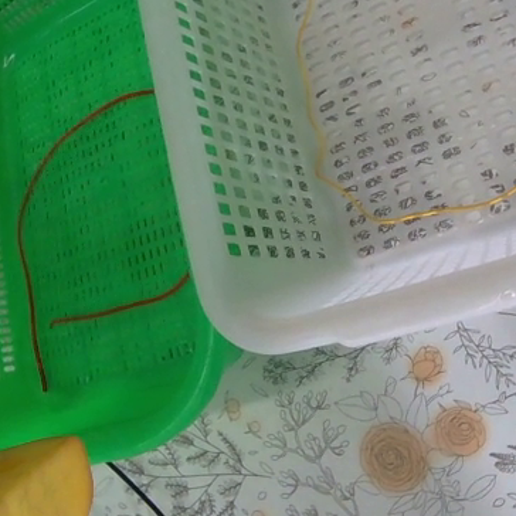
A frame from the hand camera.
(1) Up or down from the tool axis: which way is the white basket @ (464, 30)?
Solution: up
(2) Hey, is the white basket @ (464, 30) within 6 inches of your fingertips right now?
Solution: no
